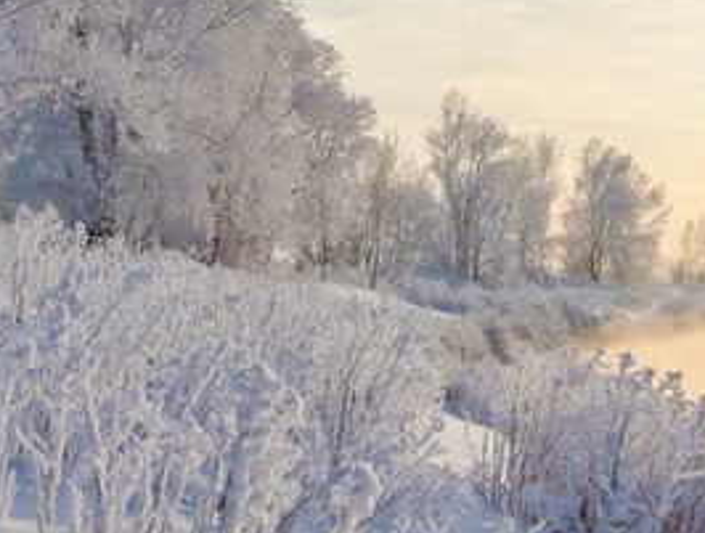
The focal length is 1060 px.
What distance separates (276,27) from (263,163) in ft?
10.8

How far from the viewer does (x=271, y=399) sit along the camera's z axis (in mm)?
1926

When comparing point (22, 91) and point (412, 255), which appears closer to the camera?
point (22, 91)

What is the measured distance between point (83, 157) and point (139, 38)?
391cm

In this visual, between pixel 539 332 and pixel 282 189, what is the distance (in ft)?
21.3

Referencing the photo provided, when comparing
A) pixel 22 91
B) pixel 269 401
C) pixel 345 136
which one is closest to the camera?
pixel 269 401

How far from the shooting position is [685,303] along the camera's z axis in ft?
112

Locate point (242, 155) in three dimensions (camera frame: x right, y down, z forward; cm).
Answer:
(-215, -222, 2131)

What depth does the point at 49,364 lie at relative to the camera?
332 cm

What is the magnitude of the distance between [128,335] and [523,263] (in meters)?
49.3

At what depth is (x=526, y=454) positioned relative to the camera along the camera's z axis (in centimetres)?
542

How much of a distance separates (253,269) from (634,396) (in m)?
17.9

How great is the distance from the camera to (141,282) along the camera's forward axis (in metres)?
5.56

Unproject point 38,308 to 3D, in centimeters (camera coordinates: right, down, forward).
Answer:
(-140, 18, 504)

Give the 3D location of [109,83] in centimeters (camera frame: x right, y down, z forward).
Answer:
(-311, -238, 1400)

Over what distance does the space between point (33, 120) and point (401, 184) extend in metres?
26.8

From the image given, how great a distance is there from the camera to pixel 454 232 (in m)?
49.3

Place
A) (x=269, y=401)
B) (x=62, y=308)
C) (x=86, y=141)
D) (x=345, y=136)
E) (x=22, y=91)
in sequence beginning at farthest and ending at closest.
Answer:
(x=345, y=136) > (x=86, y=141) > (x=22, y=91) > (x=62, y=308) > (x=269, y=401)

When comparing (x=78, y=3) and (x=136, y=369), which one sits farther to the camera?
(x=78, y=3)

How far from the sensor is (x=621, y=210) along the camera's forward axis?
2043 inches

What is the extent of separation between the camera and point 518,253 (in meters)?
52.9

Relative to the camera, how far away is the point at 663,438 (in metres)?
4.71

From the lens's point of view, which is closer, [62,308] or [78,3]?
[62,308]
